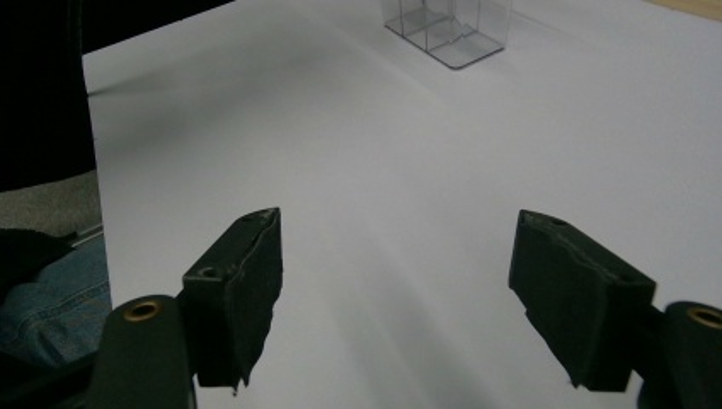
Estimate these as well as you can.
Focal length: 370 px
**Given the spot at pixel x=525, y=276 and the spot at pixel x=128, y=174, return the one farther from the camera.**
The spot at pixel x=128, y=174.

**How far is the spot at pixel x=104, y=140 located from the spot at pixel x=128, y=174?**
Around 71 mm.

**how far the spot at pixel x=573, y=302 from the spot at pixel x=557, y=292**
Around 5 mm.

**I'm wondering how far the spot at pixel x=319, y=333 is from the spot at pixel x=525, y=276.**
Around 125 mm.

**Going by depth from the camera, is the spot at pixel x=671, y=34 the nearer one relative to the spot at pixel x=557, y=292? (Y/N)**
N.

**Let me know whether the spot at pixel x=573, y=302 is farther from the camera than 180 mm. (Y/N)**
N.

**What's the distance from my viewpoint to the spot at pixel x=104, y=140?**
Around 339 mm.

